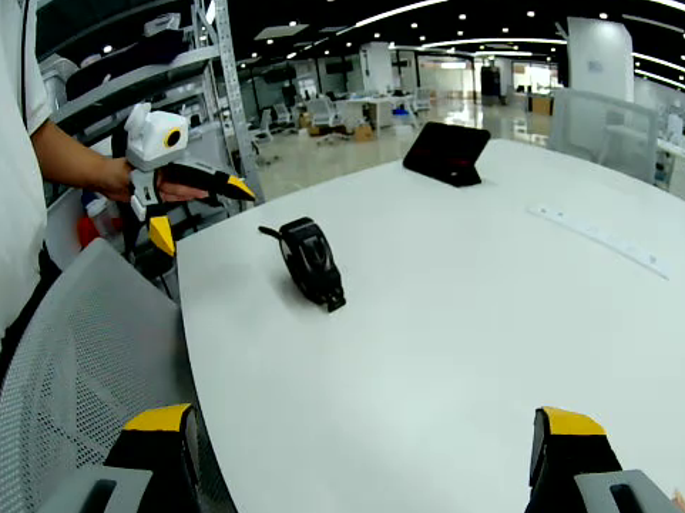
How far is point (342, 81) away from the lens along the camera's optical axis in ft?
17.375

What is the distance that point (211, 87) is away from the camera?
1308mm

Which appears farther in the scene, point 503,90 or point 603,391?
point 503,90

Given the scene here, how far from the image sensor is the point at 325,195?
2.057 feet

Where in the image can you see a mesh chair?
[79, 371]

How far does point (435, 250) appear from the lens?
393 millimetres

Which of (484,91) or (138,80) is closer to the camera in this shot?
(138,80)

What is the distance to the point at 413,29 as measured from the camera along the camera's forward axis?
4516 mm

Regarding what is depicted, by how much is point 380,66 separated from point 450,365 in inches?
233.64

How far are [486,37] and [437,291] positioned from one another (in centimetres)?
612.9

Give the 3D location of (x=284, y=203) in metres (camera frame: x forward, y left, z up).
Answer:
(0.648, 0.129, 0.117)

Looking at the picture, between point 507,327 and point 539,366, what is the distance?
0.056 m

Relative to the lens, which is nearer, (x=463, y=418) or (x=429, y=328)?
(x=463, y=418)

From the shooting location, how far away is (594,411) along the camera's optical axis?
0.525ft

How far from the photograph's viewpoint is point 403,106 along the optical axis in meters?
4.100

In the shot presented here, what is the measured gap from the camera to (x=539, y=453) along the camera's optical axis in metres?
0.068

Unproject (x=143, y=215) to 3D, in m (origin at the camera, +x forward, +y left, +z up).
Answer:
(0.277, 0.219, 0.045)

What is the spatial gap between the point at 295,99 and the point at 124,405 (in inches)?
234.81
